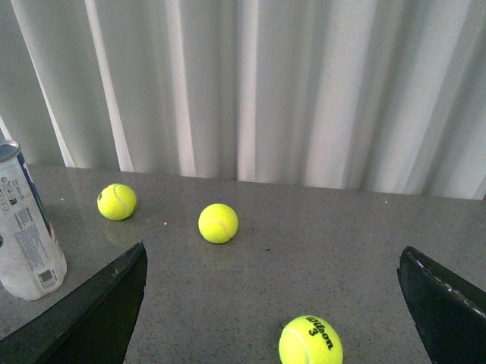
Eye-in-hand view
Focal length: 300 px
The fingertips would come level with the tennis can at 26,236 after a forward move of 209mm.
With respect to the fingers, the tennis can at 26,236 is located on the left.
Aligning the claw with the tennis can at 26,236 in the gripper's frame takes 273mm to the left and 167mm down.
